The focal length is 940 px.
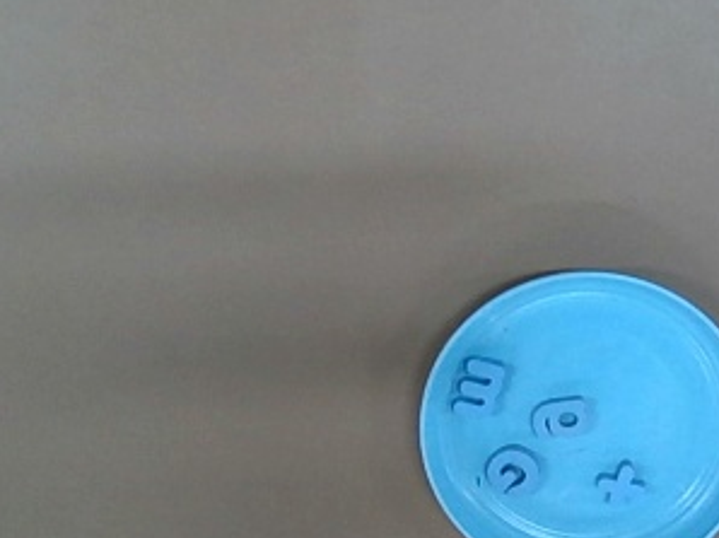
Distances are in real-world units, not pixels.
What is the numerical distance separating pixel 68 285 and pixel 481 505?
0.947 feet

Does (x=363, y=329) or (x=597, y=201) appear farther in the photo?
(x=363, y=329)

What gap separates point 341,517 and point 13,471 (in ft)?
0.72

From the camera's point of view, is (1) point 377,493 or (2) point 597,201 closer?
(2) point 597,201

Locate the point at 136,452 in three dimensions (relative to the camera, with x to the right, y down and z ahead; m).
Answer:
(-0.141, 0.118, 0.621)

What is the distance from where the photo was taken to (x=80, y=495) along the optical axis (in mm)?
637

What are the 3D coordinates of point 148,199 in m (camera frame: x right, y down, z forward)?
(-0.124, -0.042, 0.582)

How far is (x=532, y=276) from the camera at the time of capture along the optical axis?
0.54m

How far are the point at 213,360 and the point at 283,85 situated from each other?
17.5 centimetres

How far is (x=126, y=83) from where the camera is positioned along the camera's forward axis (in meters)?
0.57

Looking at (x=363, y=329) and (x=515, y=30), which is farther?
(x=363, y=329)

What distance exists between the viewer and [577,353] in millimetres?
544

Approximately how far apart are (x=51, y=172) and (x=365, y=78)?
0.20m

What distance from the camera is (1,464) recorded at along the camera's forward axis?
2.110ft

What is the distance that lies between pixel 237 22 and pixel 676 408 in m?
0.34

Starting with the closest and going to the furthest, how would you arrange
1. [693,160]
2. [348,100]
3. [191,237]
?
[693,160] → [348,100] → [191,237]

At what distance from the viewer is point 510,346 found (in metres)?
0.55

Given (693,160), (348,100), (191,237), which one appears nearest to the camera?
(693,160)

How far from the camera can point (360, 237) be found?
1.838ft

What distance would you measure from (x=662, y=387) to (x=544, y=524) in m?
0.12

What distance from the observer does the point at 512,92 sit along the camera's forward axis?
523 millimetres

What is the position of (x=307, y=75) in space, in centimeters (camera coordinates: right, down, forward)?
(-2.8, -11.0, 54.6)

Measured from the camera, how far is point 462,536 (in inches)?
23.17
